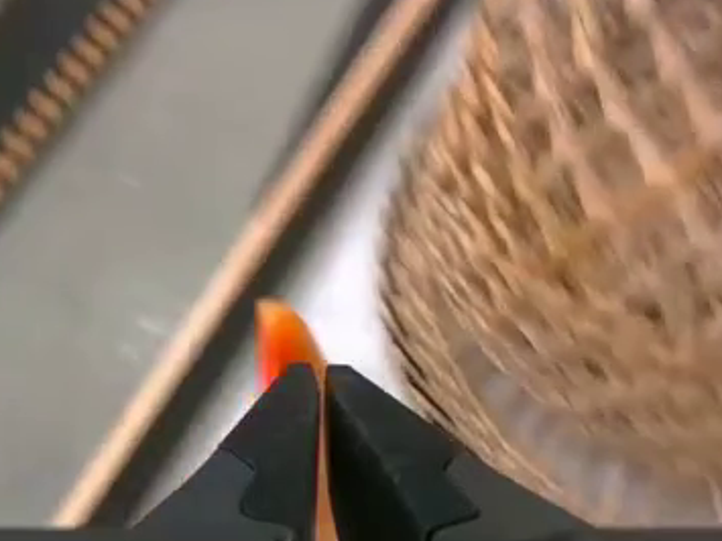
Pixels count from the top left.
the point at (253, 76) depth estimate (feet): 5
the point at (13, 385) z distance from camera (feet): 4
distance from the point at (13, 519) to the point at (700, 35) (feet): 5
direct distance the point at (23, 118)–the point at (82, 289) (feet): 2
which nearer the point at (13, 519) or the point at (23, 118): point at (13, 519)
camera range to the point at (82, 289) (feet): 5
